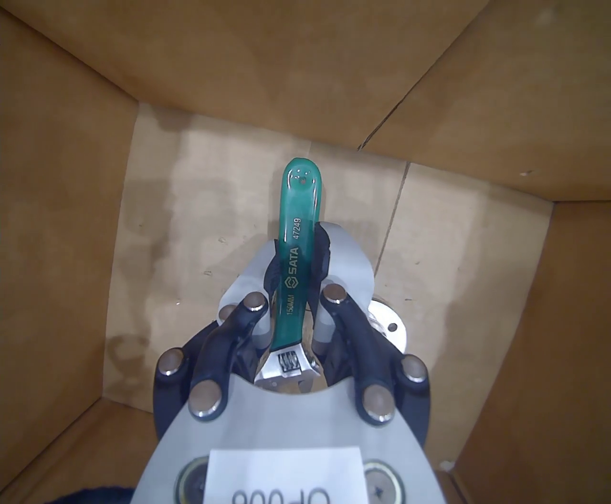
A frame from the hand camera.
<question>Where along the depth axis is the green-handled adjustable wrench at column 301, row 191, counting from the camera?</question>
<answer>126 mm</answer>
<question>Please identify which of pixel column 61, row 444 and pixel column 402, row 424 is nearest the camera.</question>
<answer>pixel column 402, row 424</answer>
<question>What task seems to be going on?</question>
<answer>A gripper is picking up a tool from, or placing it into, a cardboard box.</answer>
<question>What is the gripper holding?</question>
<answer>A green-handled adjustable wrench</answer>
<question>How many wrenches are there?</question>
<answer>One</answer>
